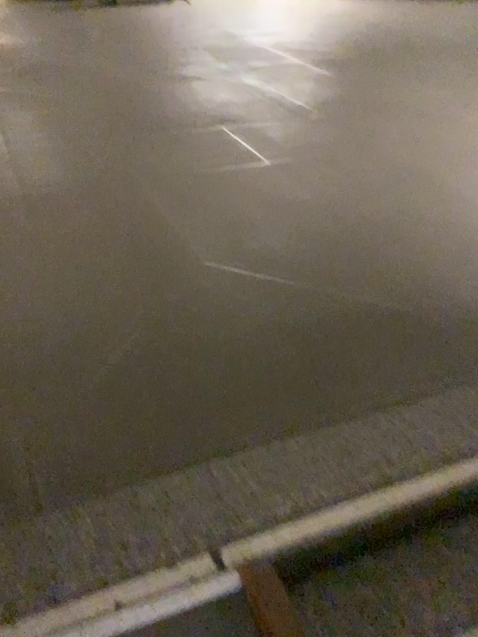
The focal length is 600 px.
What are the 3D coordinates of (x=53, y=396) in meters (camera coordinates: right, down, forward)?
(-0.55, 0.23, 1.79)

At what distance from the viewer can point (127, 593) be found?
49.5 inches

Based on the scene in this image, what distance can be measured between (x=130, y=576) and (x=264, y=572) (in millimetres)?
295

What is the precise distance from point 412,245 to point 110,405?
1591 millimetres

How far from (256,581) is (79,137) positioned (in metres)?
3.33

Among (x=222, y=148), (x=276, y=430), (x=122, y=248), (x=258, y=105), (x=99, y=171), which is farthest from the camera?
(x=258, y=105)

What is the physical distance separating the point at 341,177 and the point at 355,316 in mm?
1431

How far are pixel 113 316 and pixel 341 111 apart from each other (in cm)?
313

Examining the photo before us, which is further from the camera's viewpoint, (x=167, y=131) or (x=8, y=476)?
(x=167, y=131)

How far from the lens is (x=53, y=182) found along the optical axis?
3200mm

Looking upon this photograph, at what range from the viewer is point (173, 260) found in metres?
2.52

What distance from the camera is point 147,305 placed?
2231mm

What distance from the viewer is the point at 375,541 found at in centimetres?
155

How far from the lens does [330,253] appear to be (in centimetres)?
261

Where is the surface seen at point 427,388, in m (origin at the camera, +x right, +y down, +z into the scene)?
(0.58, 0.22, 1.88)

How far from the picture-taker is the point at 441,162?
3.65m

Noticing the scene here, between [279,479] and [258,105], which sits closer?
[279,479]

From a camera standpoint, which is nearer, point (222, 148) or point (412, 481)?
point (412, 481)

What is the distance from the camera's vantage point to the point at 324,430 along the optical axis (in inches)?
67.4

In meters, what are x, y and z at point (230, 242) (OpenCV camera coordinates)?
(-0.04, -0.33, 2.66)

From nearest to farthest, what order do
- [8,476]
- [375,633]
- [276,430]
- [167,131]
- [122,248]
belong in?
[375,633] < [8,476] < [276,430] < [122,248] < [167,131]

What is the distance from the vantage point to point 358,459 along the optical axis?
1.62m

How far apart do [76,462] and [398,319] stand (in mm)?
1236
